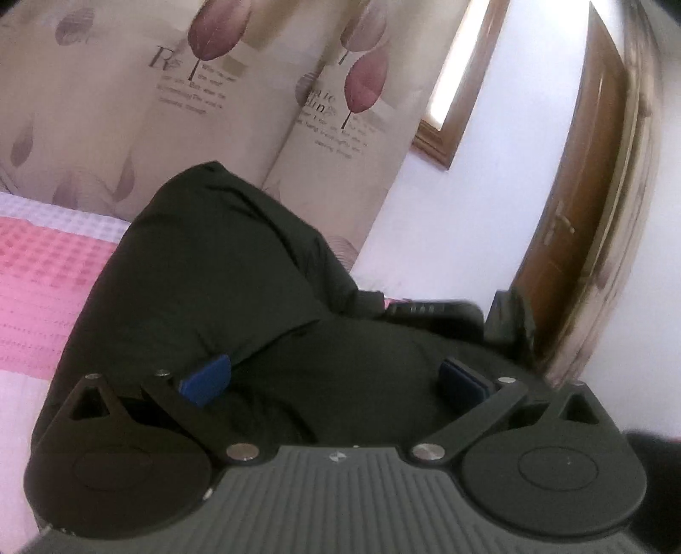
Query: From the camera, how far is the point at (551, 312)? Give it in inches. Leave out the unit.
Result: 47.9
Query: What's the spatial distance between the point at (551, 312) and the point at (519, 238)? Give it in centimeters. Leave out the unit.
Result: 56.6
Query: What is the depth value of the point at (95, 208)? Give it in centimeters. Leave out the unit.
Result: 43.7
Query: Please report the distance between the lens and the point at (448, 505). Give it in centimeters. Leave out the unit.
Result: 4.6
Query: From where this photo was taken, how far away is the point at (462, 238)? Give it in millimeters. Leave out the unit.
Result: 807
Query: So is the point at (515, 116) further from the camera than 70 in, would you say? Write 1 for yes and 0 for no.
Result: 0
